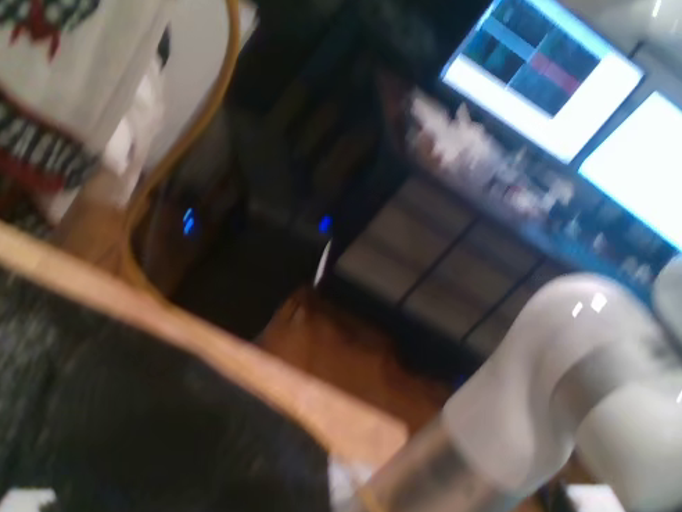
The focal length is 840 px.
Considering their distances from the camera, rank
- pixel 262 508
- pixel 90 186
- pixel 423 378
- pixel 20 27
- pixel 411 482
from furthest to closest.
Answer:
pixel 423 378
pixel 90 186
pixel 20 27
pixel 411 482
pixel 262 508

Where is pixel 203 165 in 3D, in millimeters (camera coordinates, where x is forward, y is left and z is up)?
(2141, 349, 228)

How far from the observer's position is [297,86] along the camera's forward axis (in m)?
2.36

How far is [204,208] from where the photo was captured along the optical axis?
203.3 centimetres

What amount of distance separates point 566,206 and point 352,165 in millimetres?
595

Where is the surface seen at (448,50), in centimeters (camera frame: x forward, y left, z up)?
(220.1, -27.6, 52.6)

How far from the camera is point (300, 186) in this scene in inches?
80.38

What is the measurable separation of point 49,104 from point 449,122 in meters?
1.19

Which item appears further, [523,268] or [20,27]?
[523,268]

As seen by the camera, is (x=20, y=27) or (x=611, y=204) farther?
(x=611, y=204)

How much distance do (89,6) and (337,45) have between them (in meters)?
1.28

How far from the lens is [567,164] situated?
7.439ft

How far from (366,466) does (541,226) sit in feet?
4.36

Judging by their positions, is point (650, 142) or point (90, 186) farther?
point (650, 142)

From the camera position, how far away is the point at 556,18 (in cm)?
208.8

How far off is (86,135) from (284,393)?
58.1 centimetres

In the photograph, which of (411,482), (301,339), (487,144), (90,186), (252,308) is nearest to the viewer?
(411,482)

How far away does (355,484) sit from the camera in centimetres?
78.8

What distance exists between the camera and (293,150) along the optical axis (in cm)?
219.0

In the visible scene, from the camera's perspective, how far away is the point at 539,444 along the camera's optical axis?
23.61 inches

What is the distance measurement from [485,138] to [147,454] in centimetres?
176.3

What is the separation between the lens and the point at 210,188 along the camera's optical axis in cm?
204.8

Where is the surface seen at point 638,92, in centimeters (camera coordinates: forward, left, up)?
(220.4, -76.0, 41.7)
